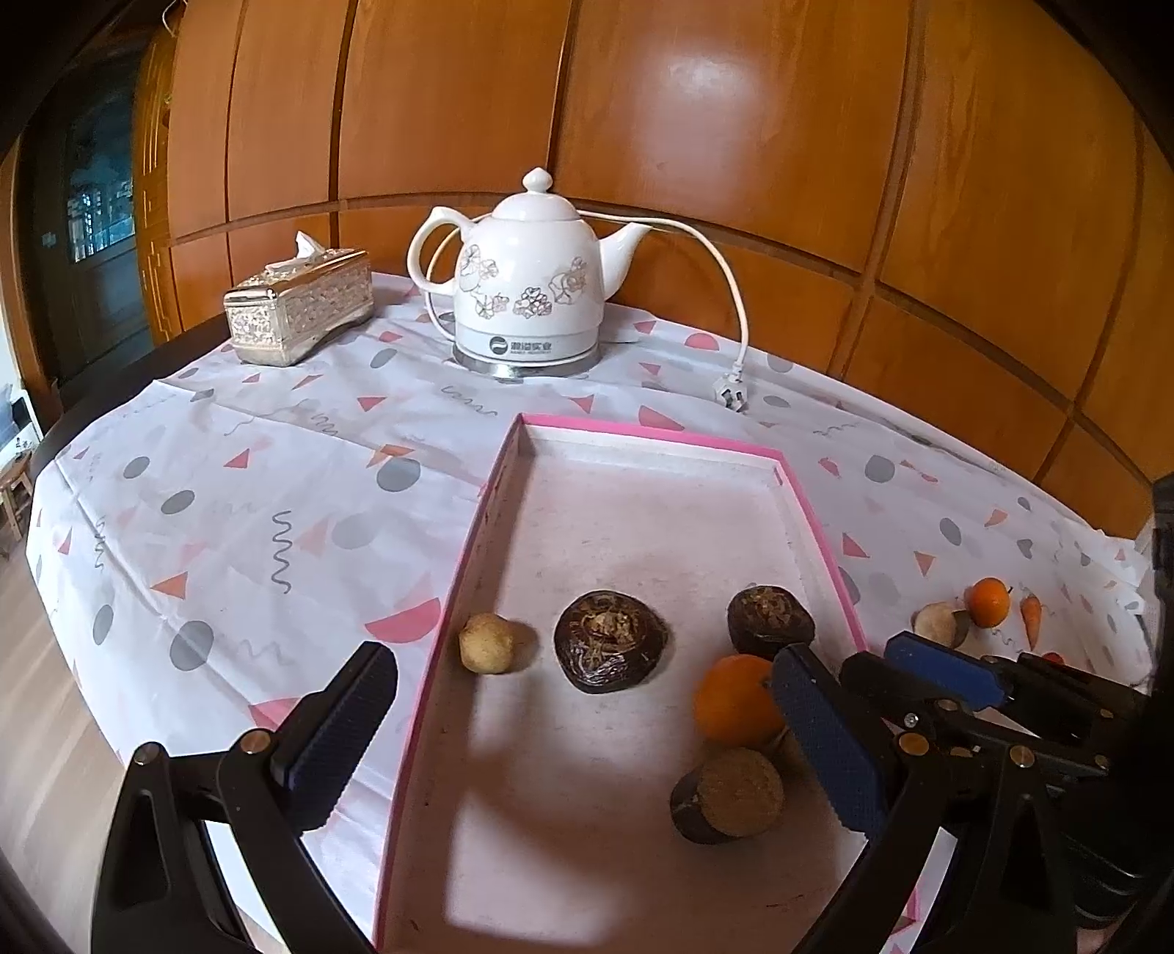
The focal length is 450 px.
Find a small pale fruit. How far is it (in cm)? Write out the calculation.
Pixel: (486, 641)
Endpoints: (458, 643), (515, 643)
Size in pixels = 515 - 458 = 57 px
True size ≈ 2.2 cm
Distance = focal length · true size / size in pixels = 450 · 2.2 / 57 = 17.4 cm
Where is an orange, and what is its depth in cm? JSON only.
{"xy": [735, 710], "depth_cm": 14.8}
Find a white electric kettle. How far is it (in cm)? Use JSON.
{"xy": [532, 282], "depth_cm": 34.2}
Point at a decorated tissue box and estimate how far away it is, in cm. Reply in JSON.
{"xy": [283, 310], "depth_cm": 36.0}
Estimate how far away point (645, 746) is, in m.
0.162
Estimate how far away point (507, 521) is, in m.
0.250
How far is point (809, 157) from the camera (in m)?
0.316
